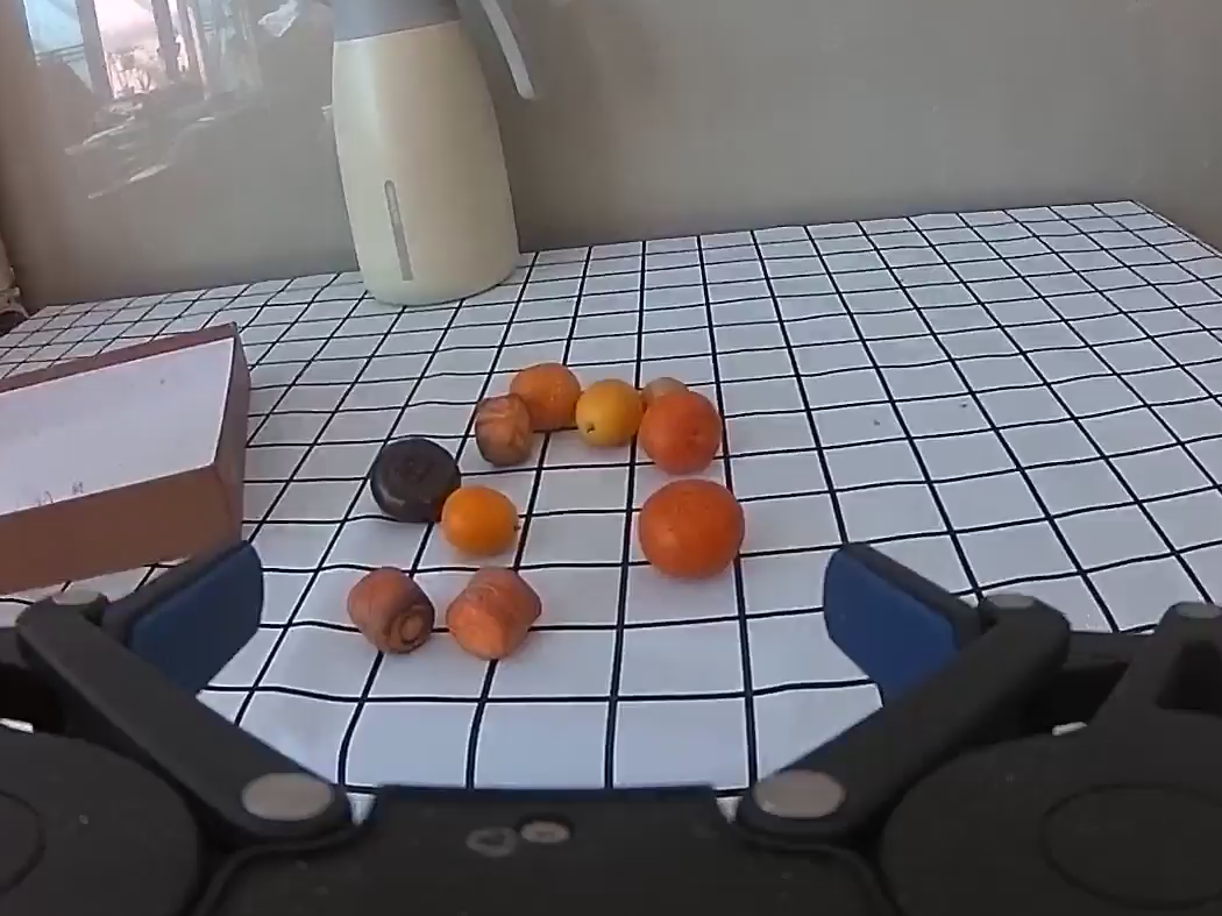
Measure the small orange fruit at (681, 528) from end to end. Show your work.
Actual size ≈ 4.1 cm
Opposite edges: (638, 528), (743, 528)
Size in the image = 743 − 638 = 105 px
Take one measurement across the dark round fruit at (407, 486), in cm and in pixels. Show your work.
Actual size ≈ 4.1 cm
Opposite edges: (388, 516), (436, 443)
Size in the image = √((436 − 388)² + (516 − 443)²) = 87 px
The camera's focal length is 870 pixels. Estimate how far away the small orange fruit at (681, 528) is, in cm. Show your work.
Distance from the camera = focal length × actual size ÷ size in the image = 870 × 4.1 ÷ 105 = 34.0 cm
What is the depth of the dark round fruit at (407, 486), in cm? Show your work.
Distance from the camera = focal length × actual size ÷ size in the image = 870 × 4.1 ÷ 87 = 41.0 cm
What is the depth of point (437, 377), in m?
0.53
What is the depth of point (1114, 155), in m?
0.67
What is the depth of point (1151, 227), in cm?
53.1
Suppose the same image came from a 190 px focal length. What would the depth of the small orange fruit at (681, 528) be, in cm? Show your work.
Distance from the camera = focal length × actual size ÷ size in the image = 190 × 4.1 ÷ 105 = 7.4 cm
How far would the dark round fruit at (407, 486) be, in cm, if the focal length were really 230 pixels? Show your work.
Distance from the camera = focal length × actual size ÷ size in the image = 230 × 4.1 ÷ 87 = 10.8 cm
